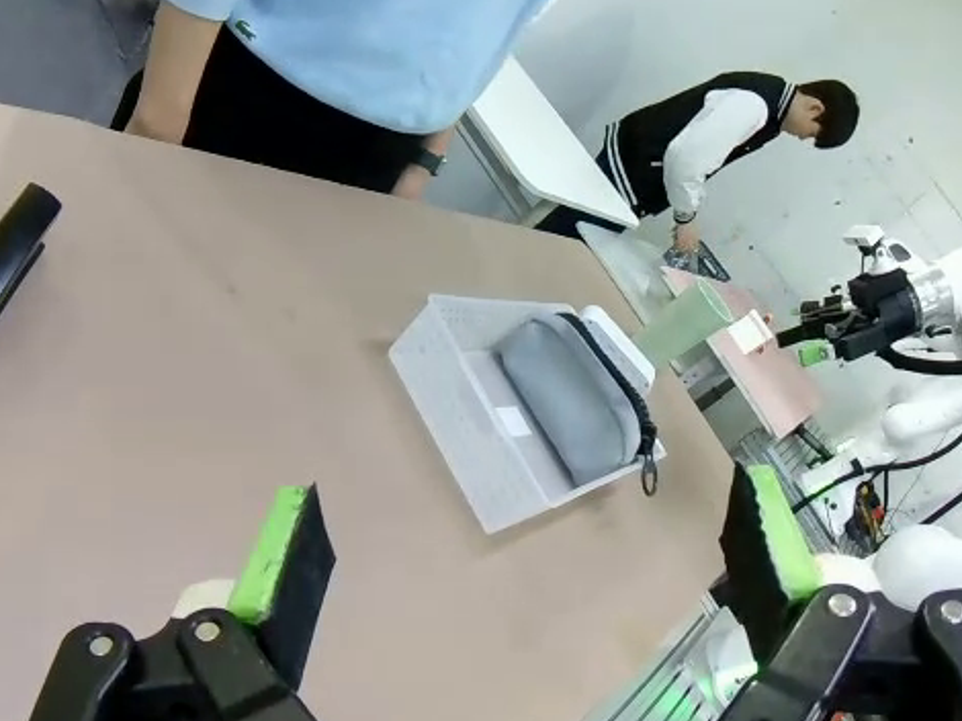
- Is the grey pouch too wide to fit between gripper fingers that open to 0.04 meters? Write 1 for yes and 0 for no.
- 1
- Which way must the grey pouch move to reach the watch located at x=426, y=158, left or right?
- left
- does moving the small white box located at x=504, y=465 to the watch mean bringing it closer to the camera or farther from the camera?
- farther
